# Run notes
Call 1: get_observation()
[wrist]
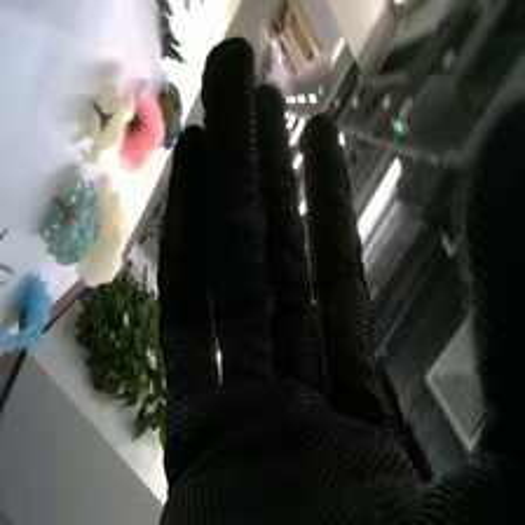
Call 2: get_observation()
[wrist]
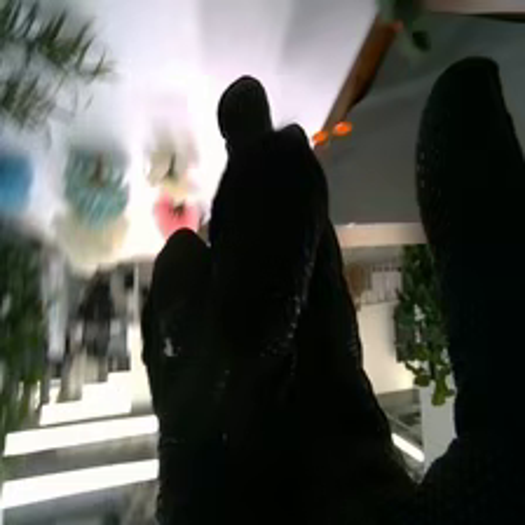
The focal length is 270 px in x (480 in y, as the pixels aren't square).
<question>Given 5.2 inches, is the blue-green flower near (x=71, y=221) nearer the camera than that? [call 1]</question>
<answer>no</answer>
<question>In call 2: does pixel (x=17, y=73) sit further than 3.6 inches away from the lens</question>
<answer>yes</answer>
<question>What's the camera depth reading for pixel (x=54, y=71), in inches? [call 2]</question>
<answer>roughly 5.3 inches</answer>
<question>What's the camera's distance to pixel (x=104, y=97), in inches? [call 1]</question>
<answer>roughly 8.7 inches</answer>
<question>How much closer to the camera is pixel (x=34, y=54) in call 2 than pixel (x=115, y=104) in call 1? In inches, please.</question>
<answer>4.4 inches</answer>
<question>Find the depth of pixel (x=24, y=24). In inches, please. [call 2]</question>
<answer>roughly 4.7 inches</answer>
